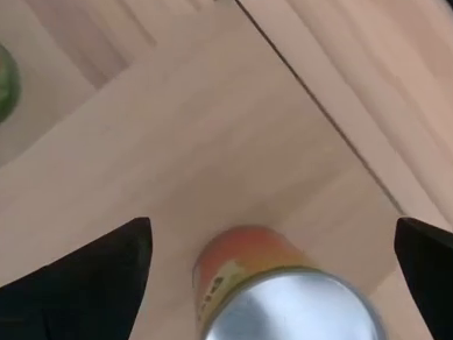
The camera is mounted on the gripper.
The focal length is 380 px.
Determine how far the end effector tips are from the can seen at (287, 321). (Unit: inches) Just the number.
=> 1.4
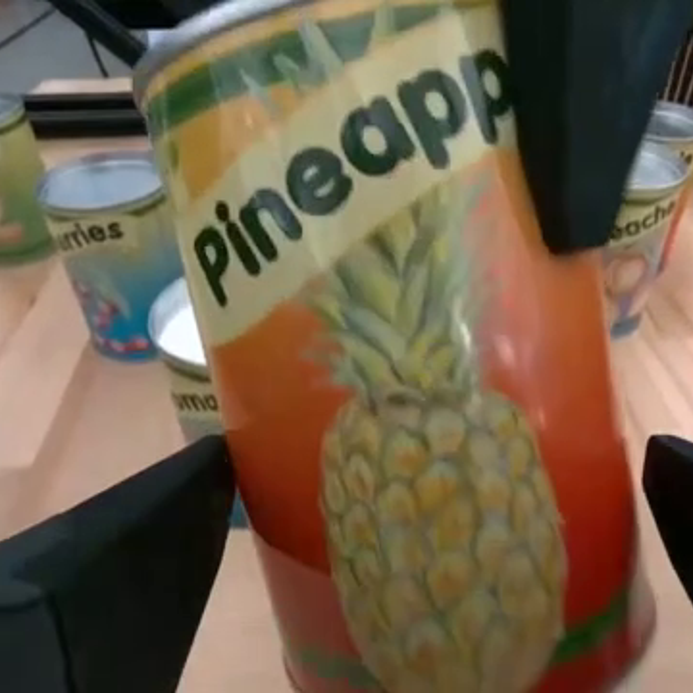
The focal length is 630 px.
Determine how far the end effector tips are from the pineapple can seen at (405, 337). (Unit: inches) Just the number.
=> 1.5
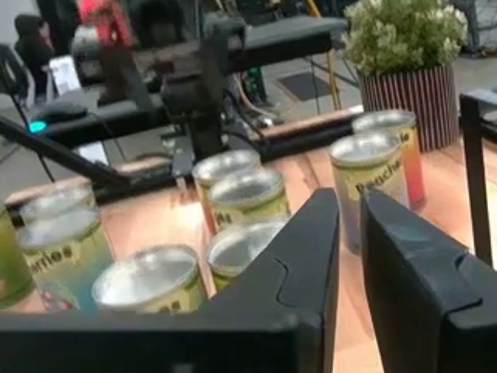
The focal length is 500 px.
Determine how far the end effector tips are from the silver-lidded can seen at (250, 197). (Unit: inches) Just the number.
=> 11.9
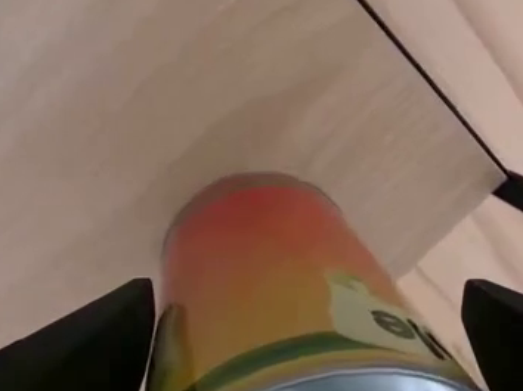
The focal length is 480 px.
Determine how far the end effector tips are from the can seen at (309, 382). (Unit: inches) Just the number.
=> 1.7
